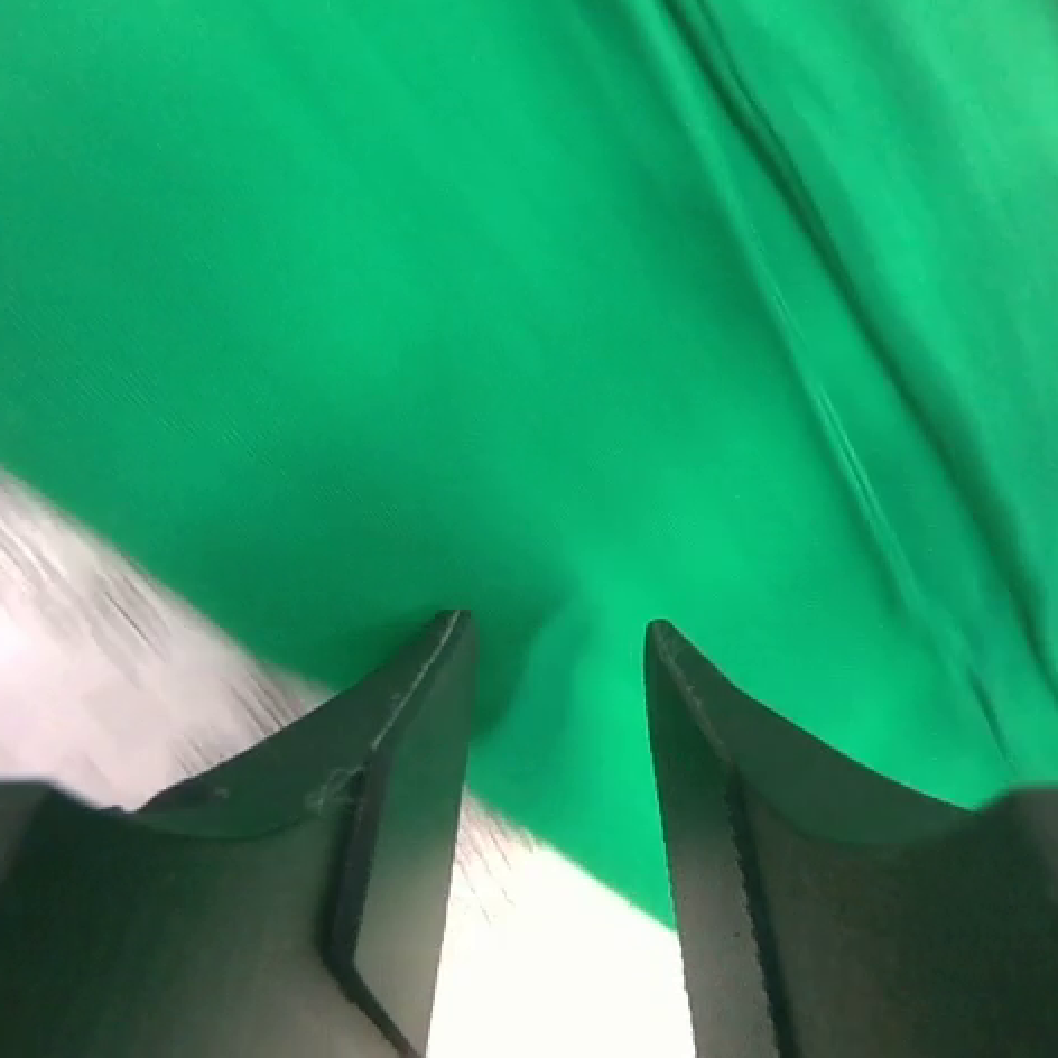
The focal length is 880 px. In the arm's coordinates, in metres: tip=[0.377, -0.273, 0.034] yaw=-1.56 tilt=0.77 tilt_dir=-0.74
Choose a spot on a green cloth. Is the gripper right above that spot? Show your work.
Green cloth: at (769, 317)
Spot straight below the gripper: (513, 606)
Error right in the picture ≈ 0.057 m
Error up in the picture ≈ 0.048 m
Picture right, in the arm's axes = (cos(yaw), sin(yaw)) = (cos(-1.56), sin(-1.56)) = (0.011, -1.000)
Picture up, in the arm's axes = (-sin(yaw), cos(yaw)) = (1.000, 0.011)
Move = error right · picture right + error up · picture up = 0.057 · (0.011, -1.000) + 0.048 · (1.000, 0.011) = (0.049, -0.056) m
New position = tip + move = (0.377, -0.273) + (0.049, -0.056) = (0.426, -0.329) m
Distance to move = √(0.049² + (-0.056)²) = 0.074 m
Lined up (within 0.02 m)? 0.074 ≥ 0.02, so no
